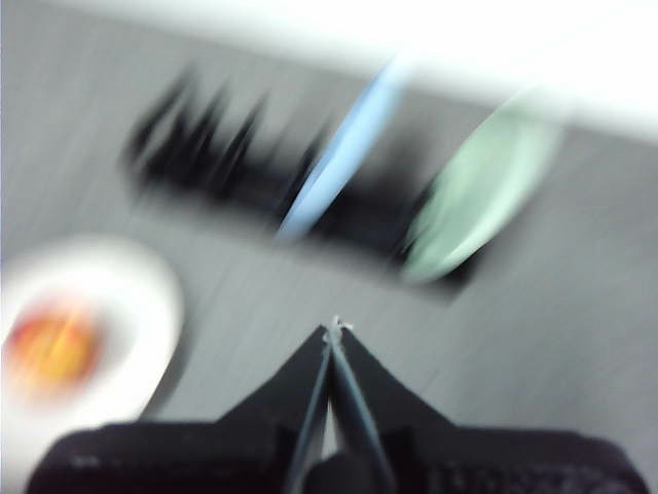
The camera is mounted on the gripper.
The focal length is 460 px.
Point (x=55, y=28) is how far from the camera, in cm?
About 75.1 cm
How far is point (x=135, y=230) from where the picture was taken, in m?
About 0.527 m
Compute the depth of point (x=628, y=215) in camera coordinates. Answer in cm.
About 63.0 cm
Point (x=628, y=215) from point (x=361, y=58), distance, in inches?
About 18.5 in
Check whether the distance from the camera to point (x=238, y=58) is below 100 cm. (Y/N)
Y
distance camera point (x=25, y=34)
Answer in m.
About 0.732 m
